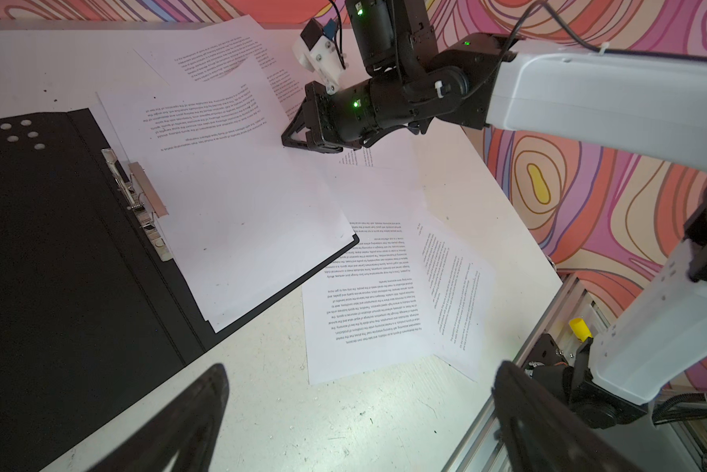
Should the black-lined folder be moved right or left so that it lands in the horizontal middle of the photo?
Right

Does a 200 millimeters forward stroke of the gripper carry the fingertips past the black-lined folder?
Yes

